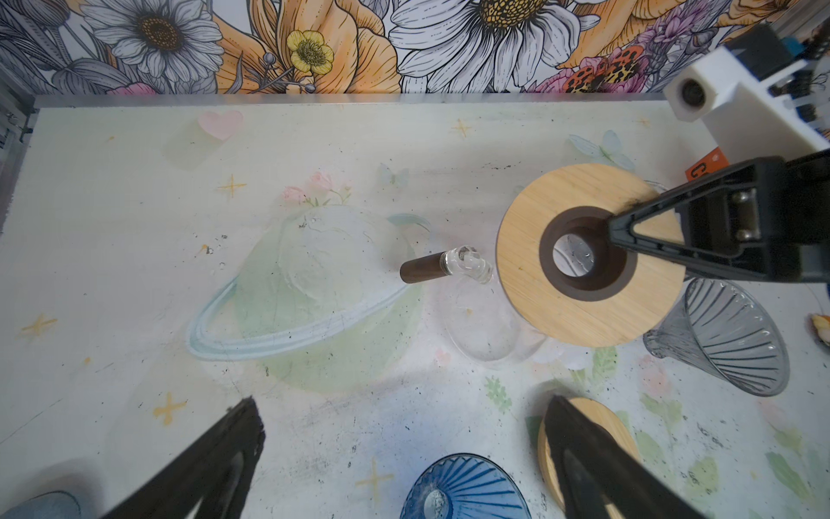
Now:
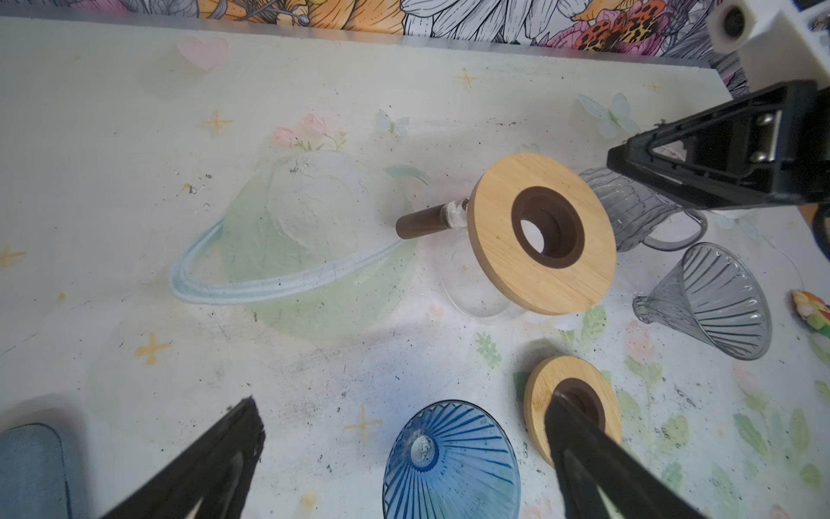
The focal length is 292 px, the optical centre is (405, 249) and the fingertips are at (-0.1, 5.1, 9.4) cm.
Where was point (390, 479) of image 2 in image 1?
out of view
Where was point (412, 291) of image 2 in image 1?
[418, 337]
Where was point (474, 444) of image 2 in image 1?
[488, 499]
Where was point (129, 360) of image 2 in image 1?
[146, 420]
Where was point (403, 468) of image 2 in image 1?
out of view
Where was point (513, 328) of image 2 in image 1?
[522, 370]
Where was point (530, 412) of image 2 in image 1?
[545, 460]
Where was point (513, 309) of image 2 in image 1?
[520, 350]
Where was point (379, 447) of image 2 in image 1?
[391, 504]
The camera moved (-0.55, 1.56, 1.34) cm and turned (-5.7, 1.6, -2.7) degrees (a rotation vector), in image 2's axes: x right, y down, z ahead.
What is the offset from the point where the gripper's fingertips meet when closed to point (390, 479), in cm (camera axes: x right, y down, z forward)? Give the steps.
In image 1: out of view, so can't triangulate
Estimated depth ≈ 19.2 cm
Right of the camera ≈ -0.9 cm
Down from the camera ≈ 14.2 cm
Offset = (right, down, depth) - fingertips = (-0.9, 14.2, 19.2) - (-0.1, 5.1, 9.4) = (-0.8, 9.1, 9.8) cm
If I closed now, would that point be between the fingertips? no
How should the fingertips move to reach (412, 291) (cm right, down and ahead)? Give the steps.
In image 1: (418, 337)
Lens distortion: small, but non-square pixels can throw off triangulation
Estimated depth ≈ 30.6 cm
Right of the camera ≈ 0.8 cm
Down from the camera ≈ 4.1 cm
Offset = (right, down, depth) - fingertips = (0.8, 4.1, 30.6) - (-0.1, 5.1, 9.4) = (0.9, -1.0, 21.2) cm
If I closed now, would that point be between the fingertips? no
